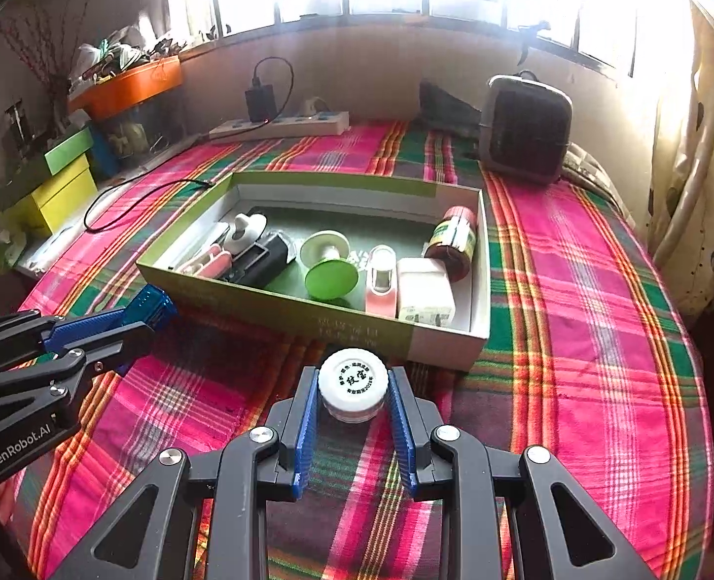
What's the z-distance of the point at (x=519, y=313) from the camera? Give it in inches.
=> 7.3 inches
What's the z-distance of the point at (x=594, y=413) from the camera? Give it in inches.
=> 5.2 inches
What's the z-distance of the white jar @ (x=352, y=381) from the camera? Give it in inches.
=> 4.3 inches
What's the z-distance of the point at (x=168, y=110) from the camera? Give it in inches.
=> 19.4 inches
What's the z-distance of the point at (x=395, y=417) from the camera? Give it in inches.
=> 3.7 inches
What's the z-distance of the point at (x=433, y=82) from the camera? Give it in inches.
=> 17.0 inches
